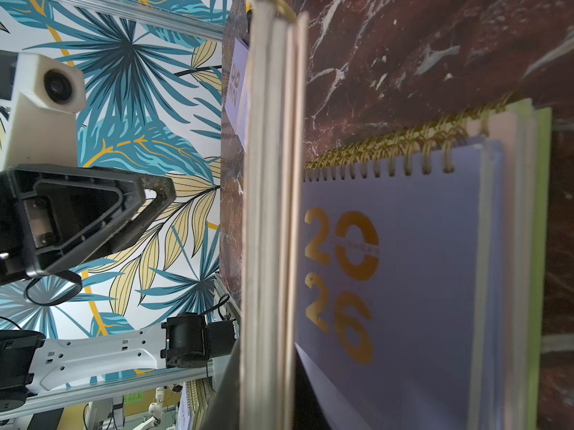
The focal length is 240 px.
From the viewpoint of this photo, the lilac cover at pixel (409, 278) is 11.0 centimetres away.
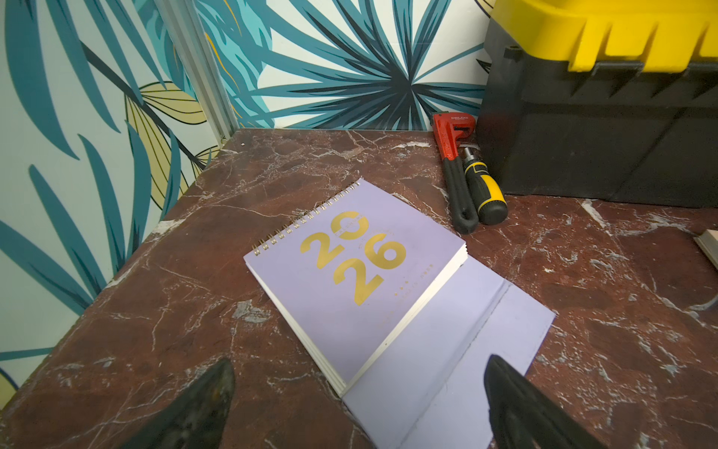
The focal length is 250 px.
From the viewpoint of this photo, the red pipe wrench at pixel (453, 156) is 31.6 centimetres away.
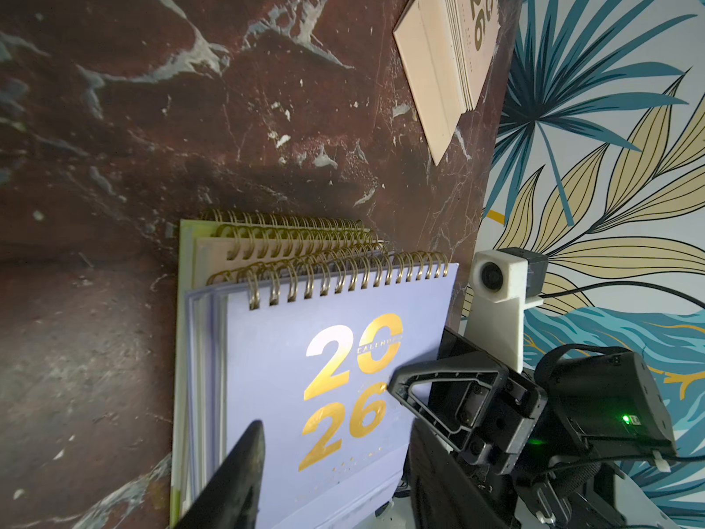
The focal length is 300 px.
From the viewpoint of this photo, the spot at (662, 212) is 49.5 centimetres away.
